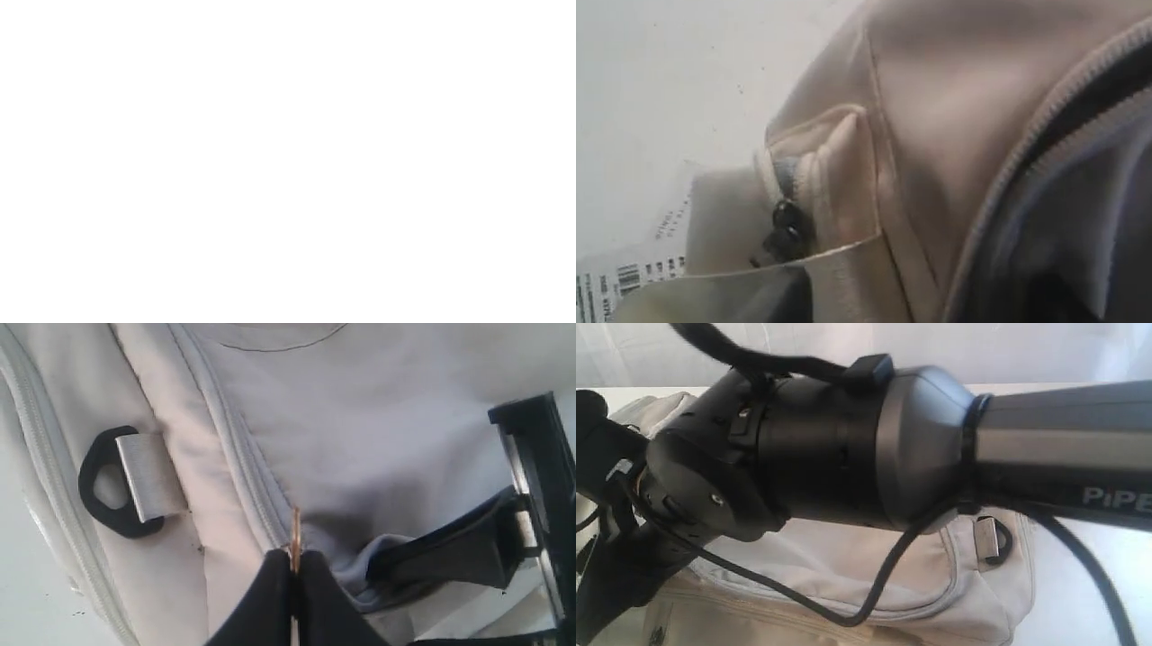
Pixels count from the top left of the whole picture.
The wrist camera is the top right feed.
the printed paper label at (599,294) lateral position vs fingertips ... left: 13.6 cm
